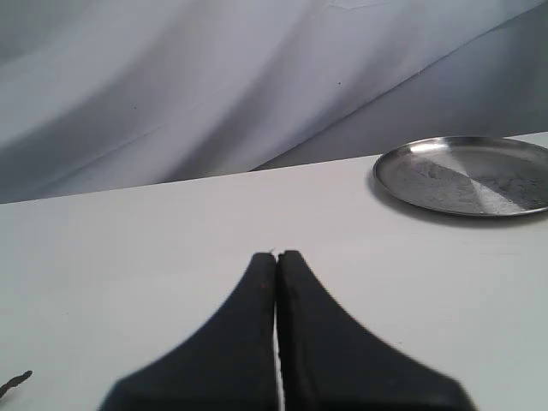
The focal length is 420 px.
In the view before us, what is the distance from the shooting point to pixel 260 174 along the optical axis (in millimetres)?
658

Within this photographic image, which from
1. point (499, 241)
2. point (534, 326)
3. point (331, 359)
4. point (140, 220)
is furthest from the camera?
point (140, 220)

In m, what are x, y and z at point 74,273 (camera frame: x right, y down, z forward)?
(-0.221, 0.097, 0.474)

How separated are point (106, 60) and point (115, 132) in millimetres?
146

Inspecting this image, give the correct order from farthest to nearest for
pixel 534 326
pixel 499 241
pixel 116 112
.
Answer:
1. pixel 116 112
2. pixel 499 241
3. pixel 534 326

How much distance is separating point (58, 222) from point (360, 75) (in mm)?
647

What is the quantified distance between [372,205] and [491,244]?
14.2 centimetres

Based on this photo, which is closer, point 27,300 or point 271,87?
point 27,300

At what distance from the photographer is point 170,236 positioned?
0.520 meters

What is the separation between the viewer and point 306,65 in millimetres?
882

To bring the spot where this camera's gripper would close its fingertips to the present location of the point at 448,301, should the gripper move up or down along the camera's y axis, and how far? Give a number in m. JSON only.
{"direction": "down", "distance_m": 0.066}

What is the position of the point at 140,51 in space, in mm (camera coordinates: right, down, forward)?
(-252, -258, 814)

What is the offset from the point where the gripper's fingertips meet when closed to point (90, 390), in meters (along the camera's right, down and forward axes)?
(-0.142, 0.125, 0.208)

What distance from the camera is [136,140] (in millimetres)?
896

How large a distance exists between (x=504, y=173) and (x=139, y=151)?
0.687m

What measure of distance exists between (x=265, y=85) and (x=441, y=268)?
0.594m

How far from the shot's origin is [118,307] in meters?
0.409

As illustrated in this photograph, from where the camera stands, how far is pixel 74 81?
81.3cm

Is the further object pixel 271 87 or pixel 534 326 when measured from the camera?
pixel 271 87

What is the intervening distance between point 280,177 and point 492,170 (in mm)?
289

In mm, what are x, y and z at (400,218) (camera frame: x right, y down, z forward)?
(146, 37, 484)

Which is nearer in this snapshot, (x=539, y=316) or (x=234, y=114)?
(x=539, y=316)

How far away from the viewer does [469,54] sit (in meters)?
0.926

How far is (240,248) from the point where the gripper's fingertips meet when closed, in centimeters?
36.0

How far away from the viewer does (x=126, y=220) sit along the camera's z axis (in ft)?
1.880

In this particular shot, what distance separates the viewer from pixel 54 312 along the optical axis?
41.7 centimetres

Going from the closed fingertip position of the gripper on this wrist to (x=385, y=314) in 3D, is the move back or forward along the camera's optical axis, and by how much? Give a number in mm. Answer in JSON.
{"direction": "forward", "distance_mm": 234}
